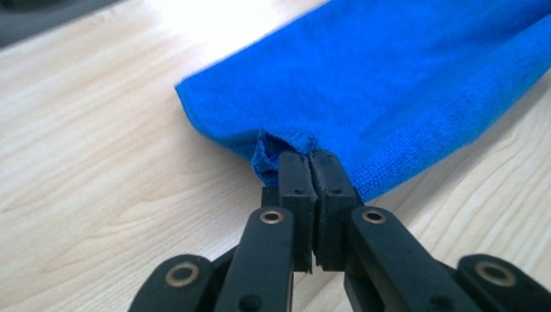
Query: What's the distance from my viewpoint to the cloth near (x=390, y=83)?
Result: approximately 21.0 centimetres
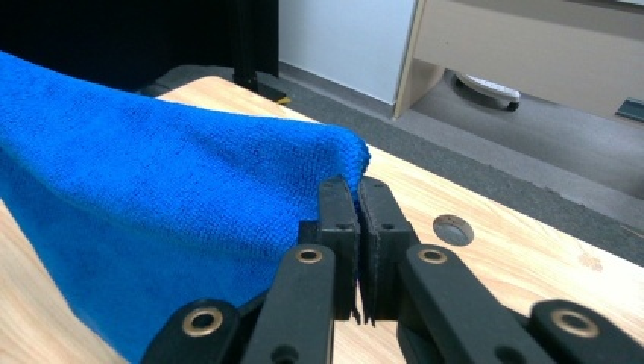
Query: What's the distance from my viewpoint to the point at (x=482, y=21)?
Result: approximately 124.3 centimetres
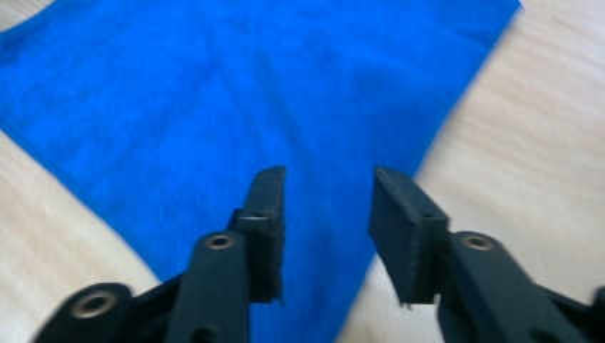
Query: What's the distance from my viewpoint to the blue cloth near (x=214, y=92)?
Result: approximately 19.8 centimetres
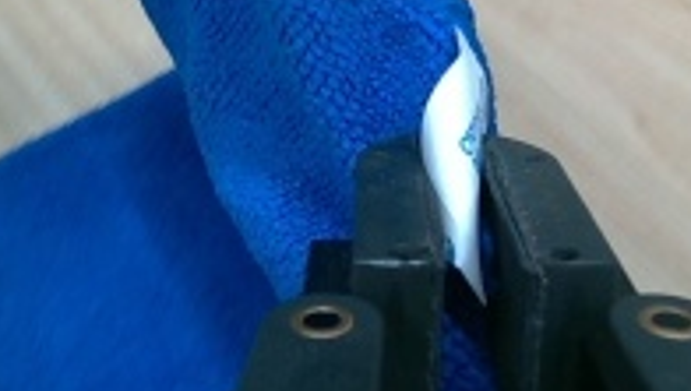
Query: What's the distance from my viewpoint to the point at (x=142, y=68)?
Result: approximately 22.9 centimetres
